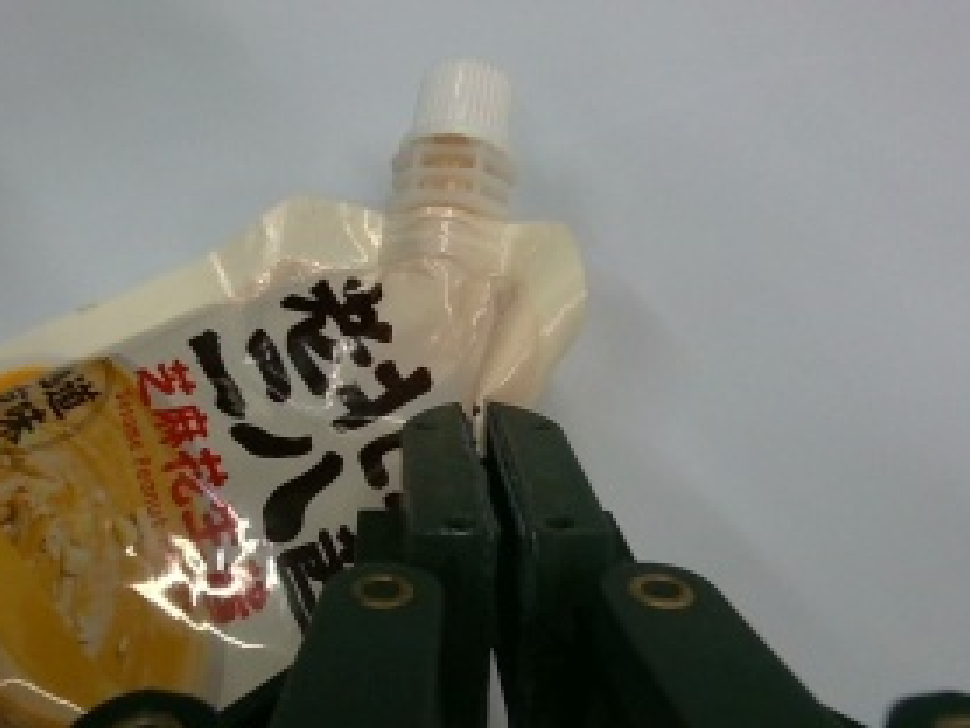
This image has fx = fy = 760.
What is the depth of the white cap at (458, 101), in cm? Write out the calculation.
Actual size ≈ 1.5 cm
Opposite edges: (419, 97), (510, 107)
Size in pixels = √((510 − 419)² + (107 − 97)²) = 92 px
Depth = focal length × actual size / size in pixels = 760 × 1.5 / 92 = 12.4 cm
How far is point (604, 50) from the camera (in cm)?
17.5
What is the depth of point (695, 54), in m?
0.173
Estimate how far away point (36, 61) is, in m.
0.177
